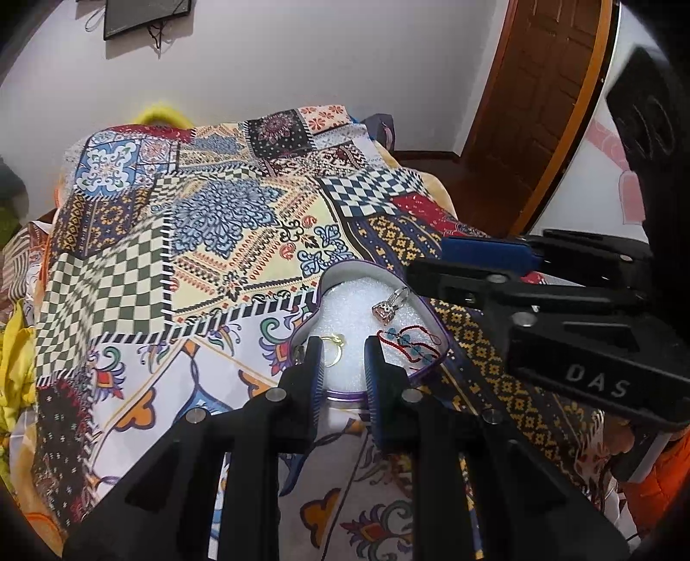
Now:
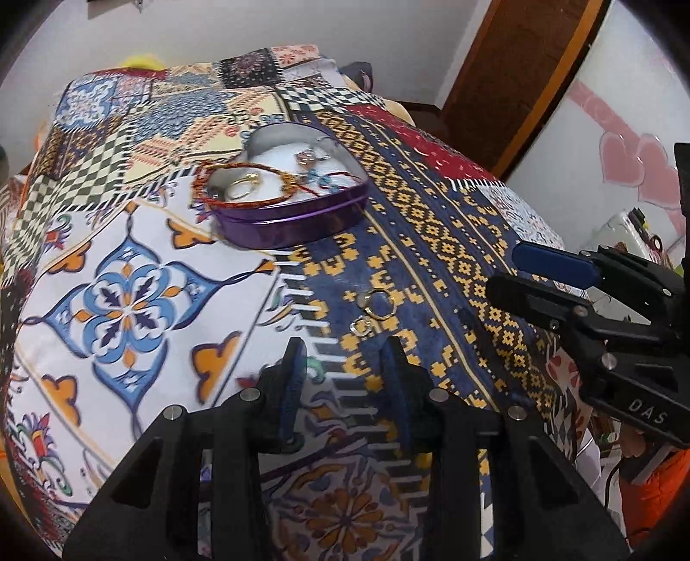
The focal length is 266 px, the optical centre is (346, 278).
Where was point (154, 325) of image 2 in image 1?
hidden
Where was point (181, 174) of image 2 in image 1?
[243, 313]
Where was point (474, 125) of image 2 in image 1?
[494, 170]
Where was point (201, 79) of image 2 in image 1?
[228, 143]
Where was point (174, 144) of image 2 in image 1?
[224, 266]
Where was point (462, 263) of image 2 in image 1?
[517, 400]
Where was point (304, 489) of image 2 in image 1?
out of view
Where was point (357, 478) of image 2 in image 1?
out of view
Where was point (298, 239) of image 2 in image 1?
hidden
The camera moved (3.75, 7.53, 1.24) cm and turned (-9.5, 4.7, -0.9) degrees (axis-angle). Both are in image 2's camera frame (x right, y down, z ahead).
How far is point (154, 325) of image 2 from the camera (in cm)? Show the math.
Match in image 1: hidden, so can't triangulate
Estimated depth ~ 11.0 cm
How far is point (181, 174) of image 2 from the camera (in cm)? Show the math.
Match in image 1: (243, 313)
Lens distortion: too large to triangulate
Estimated depth ~ 16.7 cm
